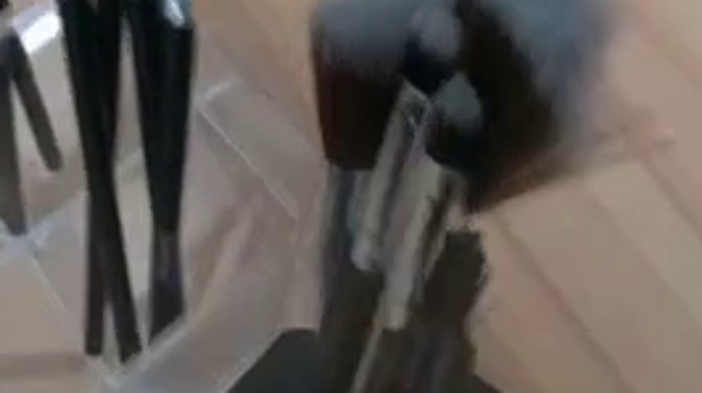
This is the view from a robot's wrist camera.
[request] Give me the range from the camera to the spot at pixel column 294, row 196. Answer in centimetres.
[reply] 22.6
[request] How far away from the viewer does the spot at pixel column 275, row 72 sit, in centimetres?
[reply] 23.6
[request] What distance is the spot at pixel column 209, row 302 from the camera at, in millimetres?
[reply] 219
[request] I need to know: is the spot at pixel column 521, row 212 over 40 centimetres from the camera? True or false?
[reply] false
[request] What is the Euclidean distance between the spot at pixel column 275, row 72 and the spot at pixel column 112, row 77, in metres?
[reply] 0.083
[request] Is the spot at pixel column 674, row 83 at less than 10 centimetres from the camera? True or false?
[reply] false
